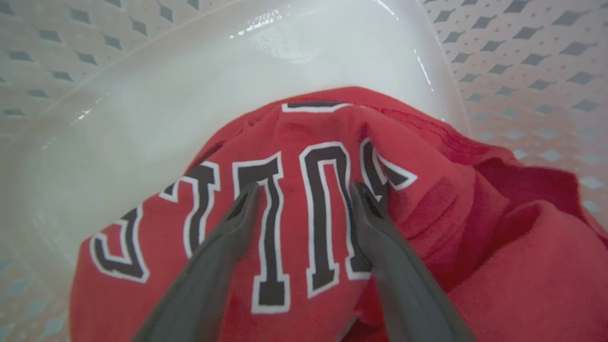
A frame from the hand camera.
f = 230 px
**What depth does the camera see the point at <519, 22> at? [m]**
around 0.093 m

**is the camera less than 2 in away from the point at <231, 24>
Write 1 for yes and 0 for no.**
0

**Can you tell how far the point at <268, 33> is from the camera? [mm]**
around 117 mm

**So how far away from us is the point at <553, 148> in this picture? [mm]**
around 107 mm

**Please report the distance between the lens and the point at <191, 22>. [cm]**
around 9.7 cm

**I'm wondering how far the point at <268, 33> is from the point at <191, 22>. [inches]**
around 1.5 in

